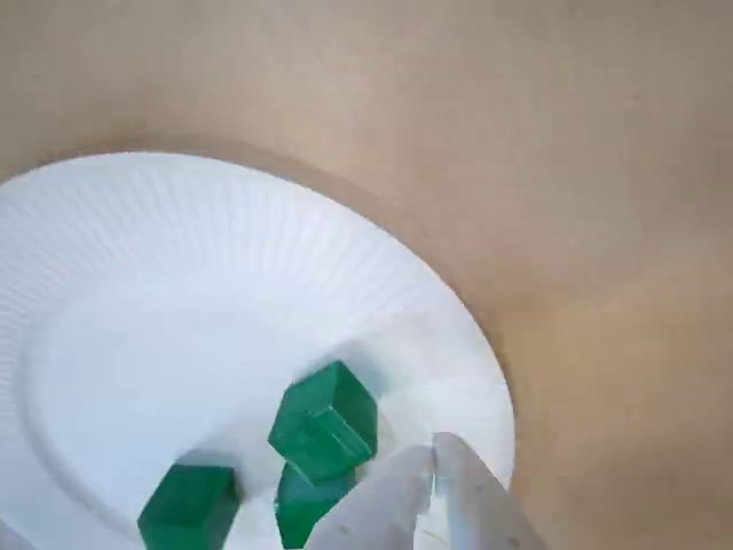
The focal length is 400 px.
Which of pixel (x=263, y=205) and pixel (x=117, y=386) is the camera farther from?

pixel (x=117, y=386)

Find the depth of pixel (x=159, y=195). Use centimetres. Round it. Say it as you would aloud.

ten centimetres

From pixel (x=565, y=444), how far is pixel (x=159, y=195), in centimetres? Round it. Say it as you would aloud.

fifteen centimetres

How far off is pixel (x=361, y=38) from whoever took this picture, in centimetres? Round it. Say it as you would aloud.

nine centimetres

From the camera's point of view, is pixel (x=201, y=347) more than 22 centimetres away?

no

